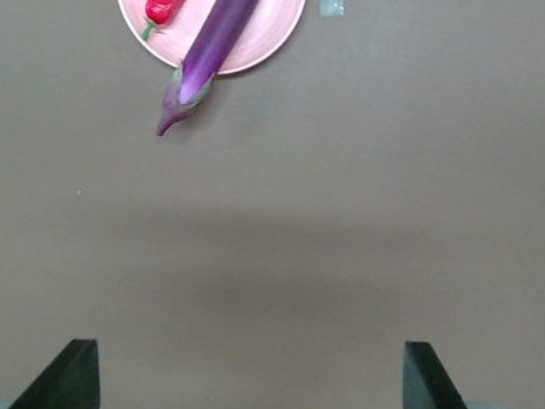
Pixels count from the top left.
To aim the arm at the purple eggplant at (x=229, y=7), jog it 5 centimetres to the left and 18 centimetres up.
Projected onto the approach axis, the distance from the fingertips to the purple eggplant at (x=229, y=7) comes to 37 centimetres.
